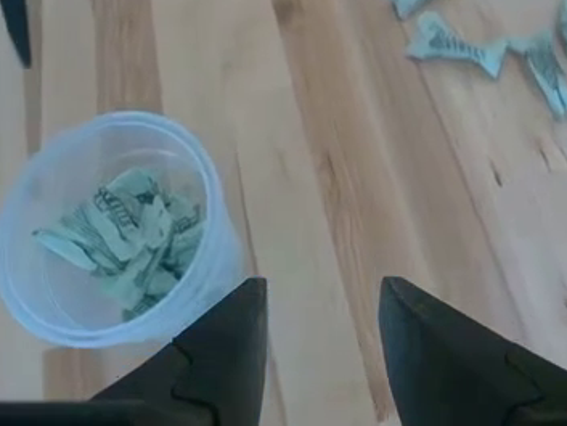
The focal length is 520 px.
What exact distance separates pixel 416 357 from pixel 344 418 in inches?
7.24

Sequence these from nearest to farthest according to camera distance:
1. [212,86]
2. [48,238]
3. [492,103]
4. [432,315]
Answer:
1. [432,315]
2. [48,238]
3. [492,103]
4. [212,86]

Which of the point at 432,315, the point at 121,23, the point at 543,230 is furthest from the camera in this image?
the point at 121,23

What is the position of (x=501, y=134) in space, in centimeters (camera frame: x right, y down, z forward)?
(12.1, -4.4, 28.9)

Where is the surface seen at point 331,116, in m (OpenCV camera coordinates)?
(0.029, -0.058, 0.316)

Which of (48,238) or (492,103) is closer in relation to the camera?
(48,238)

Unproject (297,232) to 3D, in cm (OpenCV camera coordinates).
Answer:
(0.8, 1.1, 29.3)

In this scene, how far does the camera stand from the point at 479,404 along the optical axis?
66 mm

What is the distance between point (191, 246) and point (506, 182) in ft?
0.553

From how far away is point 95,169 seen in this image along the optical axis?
253mm

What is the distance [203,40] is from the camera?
36.0 cm

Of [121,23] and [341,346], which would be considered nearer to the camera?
[341,346]

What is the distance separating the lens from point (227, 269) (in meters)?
0.263

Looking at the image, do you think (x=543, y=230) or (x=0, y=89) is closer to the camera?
(x=543, y=230)

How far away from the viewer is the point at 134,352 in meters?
0.287

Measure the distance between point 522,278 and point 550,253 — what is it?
1.9 cm

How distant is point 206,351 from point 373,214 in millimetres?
225

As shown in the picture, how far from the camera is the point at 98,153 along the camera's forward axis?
24.8cm

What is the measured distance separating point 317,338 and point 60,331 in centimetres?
12.5

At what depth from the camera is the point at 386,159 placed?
29.8cm

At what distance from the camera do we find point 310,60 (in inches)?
13.17

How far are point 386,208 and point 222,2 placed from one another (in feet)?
0.643

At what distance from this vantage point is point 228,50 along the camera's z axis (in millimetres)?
352
